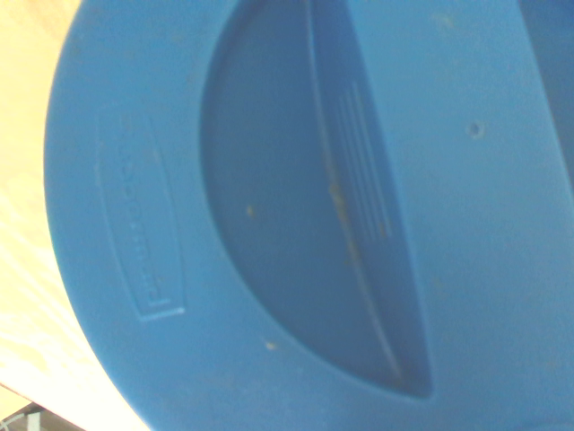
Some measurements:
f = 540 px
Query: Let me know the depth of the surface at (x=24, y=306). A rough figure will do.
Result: Depth: 42 cm.
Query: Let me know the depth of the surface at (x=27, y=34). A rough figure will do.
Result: Depth: 29 cm.
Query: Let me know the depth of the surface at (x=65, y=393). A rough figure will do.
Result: Depth: 50 cm.
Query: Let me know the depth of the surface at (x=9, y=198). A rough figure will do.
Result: Depth: 35 cm.
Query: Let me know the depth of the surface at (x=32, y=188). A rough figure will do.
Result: Depth: 35 cm.
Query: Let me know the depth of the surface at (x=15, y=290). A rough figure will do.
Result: Depth: 40 cm.
